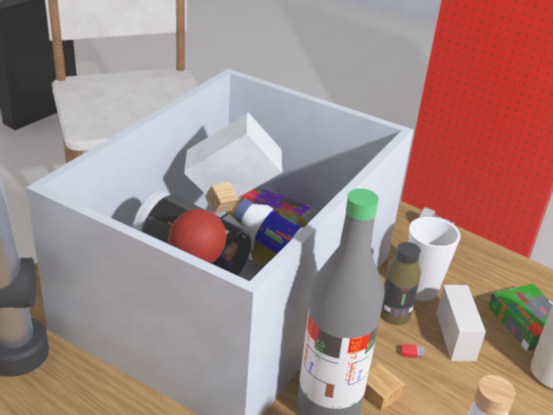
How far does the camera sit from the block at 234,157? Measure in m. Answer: 0.977 m
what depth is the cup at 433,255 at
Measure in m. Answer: 0.989 m
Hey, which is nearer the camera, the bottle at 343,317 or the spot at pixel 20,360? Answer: the bottle at 343,317
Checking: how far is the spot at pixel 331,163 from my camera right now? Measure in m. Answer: 1.081 m
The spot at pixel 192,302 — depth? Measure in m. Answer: 0.765 m
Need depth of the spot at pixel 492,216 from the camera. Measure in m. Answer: 2.343 m
